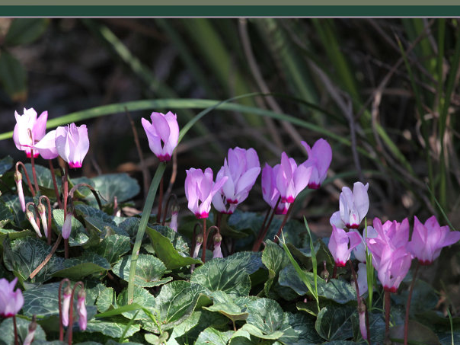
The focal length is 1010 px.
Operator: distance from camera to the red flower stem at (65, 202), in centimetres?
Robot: The depth is 63 cm.
